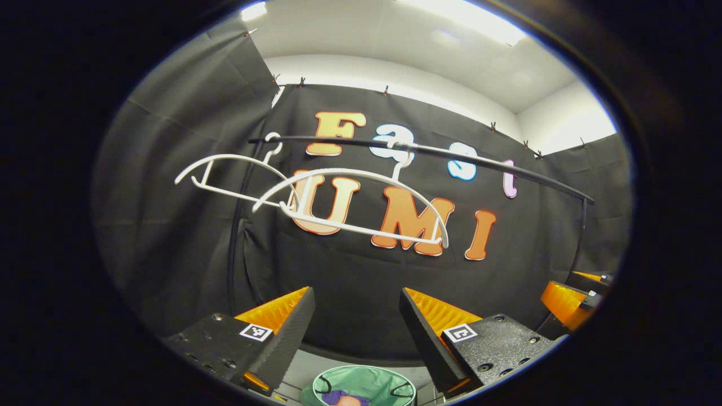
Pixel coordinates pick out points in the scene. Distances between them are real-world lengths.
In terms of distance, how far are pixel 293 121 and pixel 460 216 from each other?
1.060 metres

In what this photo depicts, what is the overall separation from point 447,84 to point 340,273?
2.270m

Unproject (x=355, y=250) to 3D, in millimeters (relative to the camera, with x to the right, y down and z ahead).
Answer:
(-21, 229, 780)

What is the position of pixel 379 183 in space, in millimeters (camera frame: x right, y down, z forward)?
(91, -113, 809)

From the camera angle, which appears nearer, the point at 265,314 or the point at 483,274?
the point at 265,314

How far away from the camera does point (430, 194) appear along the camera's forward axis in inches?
31.72

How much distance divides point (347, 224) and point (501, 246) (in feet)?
2.821

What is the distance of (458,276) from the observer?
2.447 feet

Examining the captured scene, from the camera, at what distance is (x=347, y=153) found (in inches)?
32.64

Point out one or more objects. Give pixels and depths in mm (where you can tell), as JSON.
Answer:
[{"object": "mint-green hamper", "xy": [366, 384]}, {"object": "purple garment", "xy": [334, 397]}, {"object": "black rail", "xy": [451, 155], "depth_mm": 271}]

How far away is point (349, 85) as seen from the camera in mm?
918

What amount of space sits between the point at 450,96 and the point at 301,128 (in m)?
1.638

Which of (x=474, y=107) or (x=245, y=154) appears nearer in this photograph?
(x=245, y=154)

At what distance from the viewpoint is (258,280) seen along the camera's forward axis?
773 mm

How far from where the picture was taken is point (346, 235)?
790 millimetres

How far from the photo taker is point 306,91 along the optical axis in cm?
88.8

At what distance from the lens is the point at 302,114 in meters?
0.871

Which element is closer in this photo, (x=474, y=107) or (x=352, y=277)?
(x=352, y=277)
